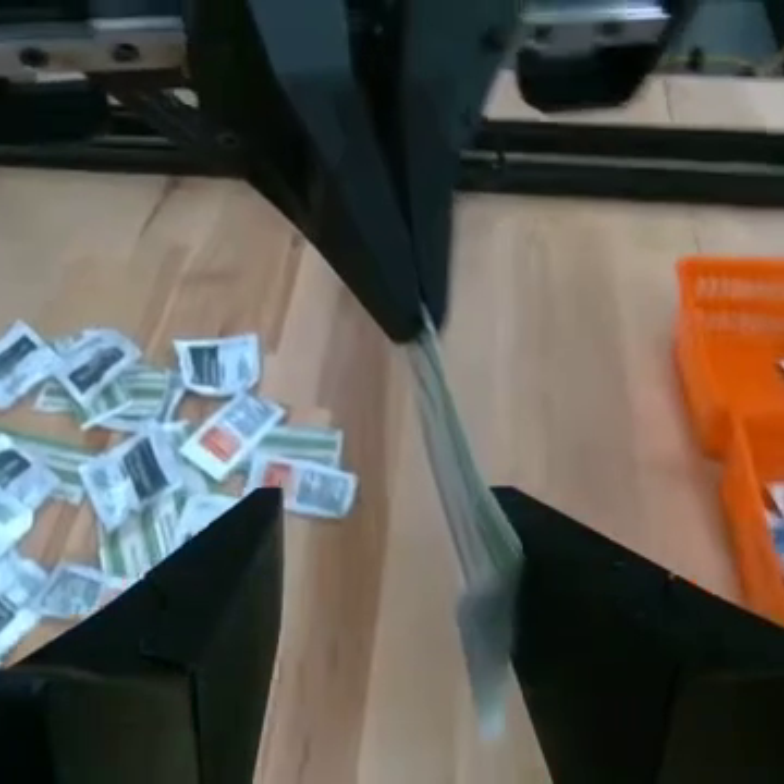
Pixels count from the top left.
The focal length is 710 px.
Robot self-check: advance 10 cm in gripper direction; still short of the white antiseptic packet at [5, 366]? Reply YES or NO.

YES.

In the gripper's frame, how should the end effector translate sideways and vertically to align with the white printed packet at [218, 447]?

Left: 7.5 cm, down: 12.3 cm.

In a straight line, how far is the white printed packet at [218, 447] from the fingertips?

31.8 cm.

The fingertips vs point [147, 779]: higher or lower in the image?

Higher.

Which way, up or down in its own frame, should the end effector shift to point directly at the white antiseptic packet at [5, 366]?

Down.

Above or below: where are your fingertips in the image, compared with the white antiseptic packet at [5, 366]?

Below.

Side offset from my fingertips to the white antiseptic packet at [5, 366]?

Left: 22.4 cm.

